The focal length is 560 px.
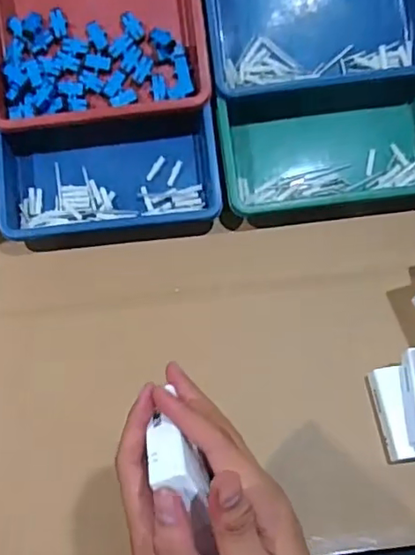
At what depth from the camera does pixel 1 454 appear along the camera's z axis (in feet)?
1.742

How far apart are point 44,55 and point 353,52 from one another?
338 millimetres

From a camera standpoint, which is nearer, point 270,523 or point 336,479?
point 270,523

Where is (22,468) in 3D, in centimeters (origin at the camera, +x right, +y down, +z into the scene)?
(-18.5, 19.1, 53.3)

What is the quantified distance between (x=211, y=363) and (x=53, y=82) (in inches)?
13.88

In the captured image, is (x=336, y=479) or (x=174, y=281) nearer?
(x=336, y=479)

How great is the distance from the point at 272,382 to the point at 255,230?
0.168m

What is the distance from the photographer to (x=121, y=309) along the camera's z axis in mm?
606

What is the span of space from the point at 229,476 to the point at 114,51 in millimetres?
505

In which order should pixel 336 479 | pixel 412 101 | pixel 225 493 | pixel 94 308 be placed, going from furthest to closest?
pixel 412 101
pixel 94 308
pixel 336 479
pixel 225 493

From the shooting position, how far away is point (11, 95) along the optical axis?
610mm

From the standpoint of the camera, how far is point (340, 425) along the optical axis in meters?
0.595

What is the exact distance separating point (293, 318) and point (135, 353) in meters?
0.179

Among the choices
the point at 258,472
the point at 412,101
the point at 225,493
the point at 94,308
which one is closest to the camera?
the point at 225,493

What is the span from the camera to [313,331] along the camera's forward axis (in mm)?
618

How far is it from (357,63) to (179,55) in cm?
19.5

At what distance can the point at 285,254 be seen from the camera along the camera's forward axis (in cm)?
62.6

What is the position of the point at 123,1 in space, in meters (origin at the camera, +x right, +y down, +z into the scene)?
(-0.093, -0.298, 0.631)

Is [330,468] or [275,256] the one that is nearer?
[330,468]

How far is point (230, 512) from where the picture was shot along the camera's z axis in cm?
27.6

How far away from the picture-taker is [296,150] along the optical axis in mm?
656

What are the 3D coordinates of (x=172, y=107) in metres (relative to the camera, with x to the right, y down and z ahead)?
(-0.040, -0.183, 0.627)

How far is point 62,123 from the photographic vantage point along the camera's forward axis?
0.623 meters
